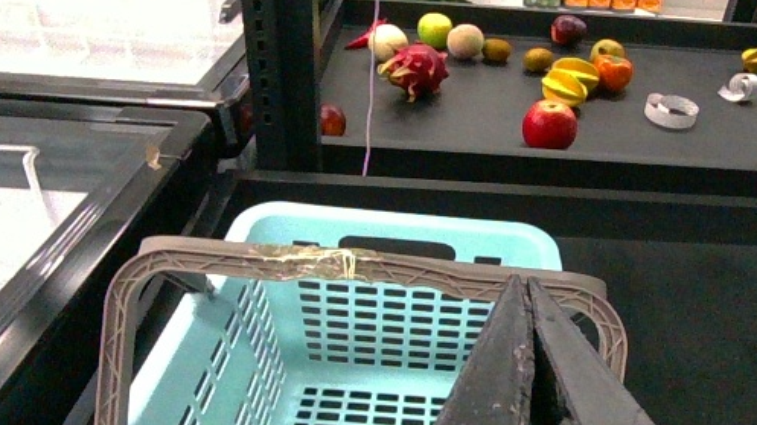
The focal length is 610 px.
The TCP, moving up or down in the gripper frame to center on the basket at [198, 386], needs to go 27.0 cm down.
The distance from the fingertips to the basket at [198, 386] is 39.6 cm.
